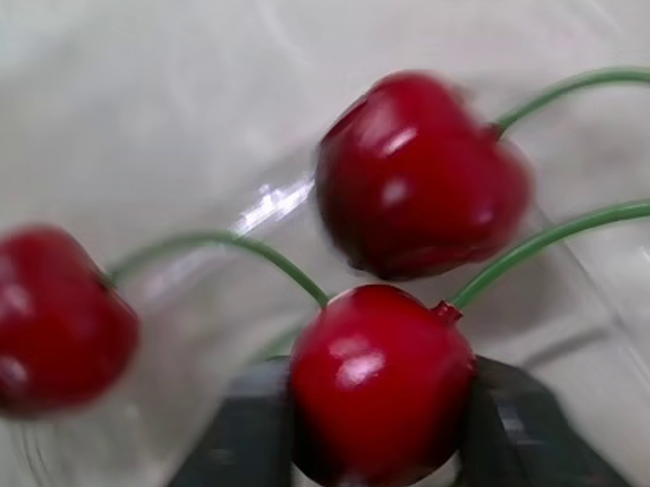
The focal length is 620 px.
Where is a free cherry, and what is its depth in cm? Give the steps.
Pixel: (421, 195)
Opposite edges: (342, 117), (483, 258)
Span in the image = sqrt((483 - 342)**2 + (258 - 117)**2) = 199 px
Real span ~ 3.1 cm
Depth = focal length * real span / span in the image = 620 * 3.1 / 199 = 9.7 cm
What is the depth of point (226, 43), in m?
0.123
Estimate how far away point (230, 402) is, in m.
0.084
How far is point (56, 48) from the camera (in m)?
0.132
